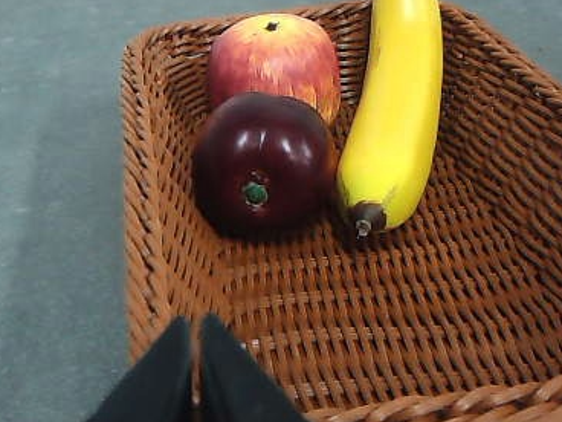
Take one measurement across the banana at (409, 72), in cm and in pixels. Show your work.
Real size ≈ 3.6 cm
Opposite edges: (367, 66), (441, 78)
Size in pixels = √((441 − 367)² + (78 − 66)²) = 75 px
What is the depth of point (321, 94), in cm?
34.4
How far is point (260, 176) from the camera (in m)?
0.29
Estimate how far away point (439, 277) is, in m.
0.29
